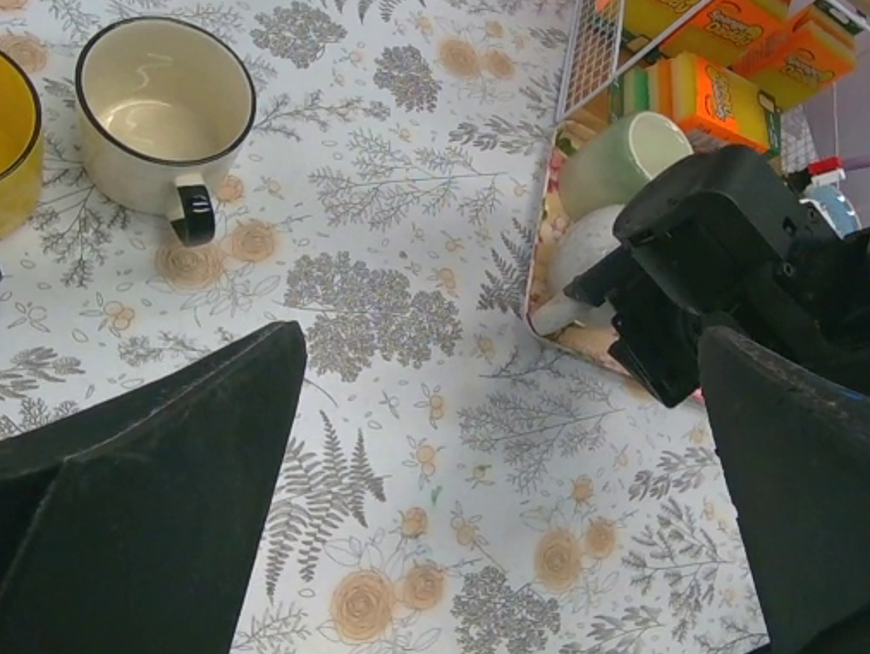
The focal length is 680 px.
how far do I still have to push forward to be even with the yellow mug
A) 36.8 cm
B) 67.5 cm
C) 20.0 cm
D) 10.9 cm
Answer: C
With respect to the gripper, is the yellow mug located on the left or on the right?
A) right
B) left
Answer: B
